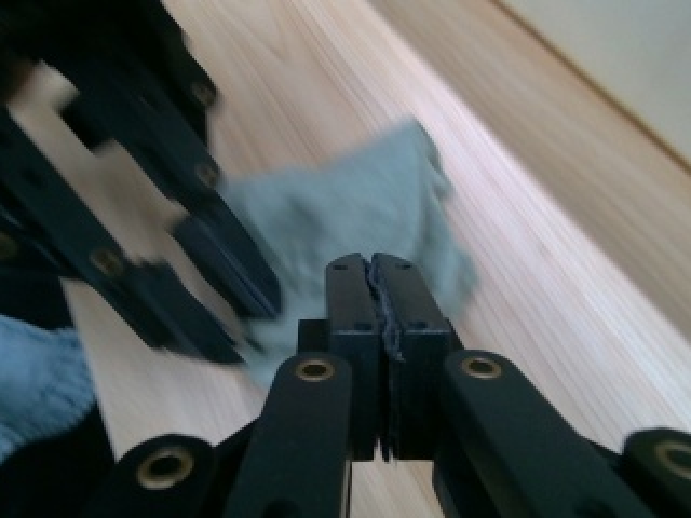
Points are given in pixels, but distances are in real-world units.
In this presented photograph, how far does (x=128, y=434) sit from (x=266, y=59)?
0.552 ft

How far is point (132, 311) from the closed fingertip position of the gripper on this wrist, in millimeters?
61

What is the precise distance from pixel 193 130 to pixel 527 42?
0.482ft

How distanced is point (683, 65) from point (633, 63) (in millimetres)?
19

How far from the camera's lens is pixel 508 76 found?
195 mm

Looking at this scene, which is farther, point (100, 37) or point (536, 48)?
point (536, 48)

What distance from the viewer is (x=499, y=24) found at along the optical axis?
0.678 feet

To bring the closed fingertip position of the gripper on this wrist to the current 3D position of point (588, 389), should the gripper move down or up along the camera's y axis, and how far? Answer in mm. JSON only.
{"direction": "down", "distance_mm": 33}

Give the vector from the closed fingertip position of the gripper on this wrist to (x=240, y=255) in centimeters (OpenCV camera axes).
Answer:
(-3.5, -0.7, 2.4)

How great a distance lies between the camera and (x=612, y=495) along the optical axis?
0.045 meters

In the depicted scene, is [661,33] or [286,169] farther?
[286,169]

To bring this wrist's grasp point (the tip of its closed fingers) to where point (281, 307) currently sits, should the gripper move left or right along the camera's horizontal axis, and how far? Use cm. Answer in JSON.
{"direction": "left", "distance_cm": 2.4}

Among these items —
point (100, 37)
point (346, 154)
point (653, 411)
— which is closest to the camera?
point (100, 37)

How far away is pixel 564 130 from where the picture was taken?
0.597 ft

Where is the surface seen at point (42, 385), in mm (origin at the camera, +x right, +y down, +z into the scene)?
(-178, 74, 266)

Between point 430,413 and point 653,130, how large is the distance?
158 mm

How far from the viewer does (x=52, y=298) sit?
288 mm

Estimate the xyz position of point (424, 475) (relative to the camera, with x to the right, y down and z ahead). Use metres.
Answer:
(0.023, 0.065, 0.141)

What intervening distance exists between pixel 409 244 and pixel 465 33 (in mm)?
125

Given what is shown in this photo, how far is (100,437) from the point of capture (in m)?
0.253

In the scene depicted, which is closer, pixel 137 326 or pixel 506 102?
pixel 137 326

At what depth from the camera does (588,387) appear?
14.6 cm

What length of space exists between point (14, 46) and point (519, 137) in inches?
6.43

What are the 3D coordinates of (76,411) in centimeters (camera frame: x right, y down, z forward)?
(-15.3, 8.7, 26.0)

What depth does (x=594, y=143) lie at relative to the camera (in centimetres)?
17.8

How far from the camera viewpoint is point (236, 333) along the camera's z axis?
16.2cm

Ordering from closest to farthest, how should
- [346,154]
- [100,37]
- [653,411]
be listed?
[100,37] < [653,411] < [346,154]
